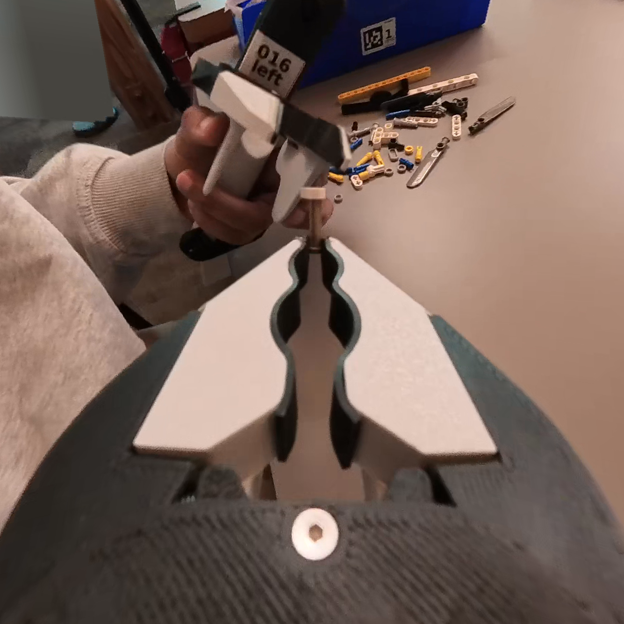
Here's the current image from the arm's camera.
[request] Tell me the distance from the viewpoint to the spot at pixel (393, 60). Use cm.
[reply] roughly 41.8cm
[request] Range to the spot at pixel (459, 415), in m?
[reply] roughly 0.072m
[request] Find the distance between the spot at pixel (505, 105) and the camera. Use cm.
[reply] roughly 33.5cm
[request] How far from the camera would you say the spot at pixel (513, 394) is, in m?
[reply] roughly 0.075m
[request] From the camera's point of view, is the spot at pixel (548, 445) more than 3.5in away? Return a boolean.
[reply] false
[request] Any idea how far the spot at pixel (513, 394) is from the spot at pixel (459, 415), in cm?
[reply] roughly 1.3cm
